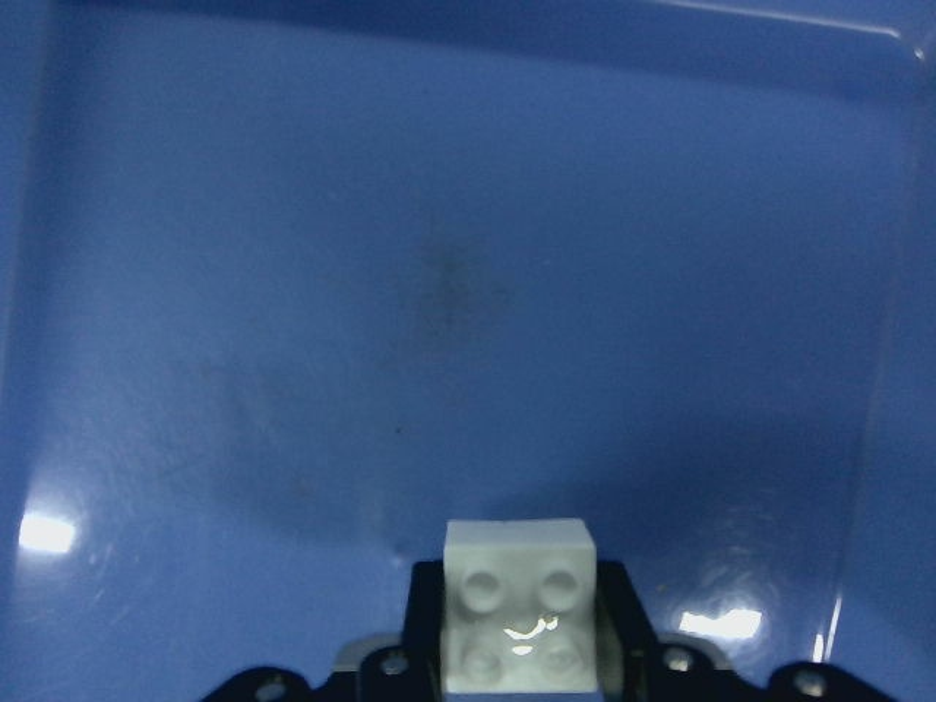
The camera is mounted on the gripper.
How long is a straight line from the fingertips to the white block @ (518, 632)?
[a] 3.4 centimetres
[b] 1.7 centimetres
b

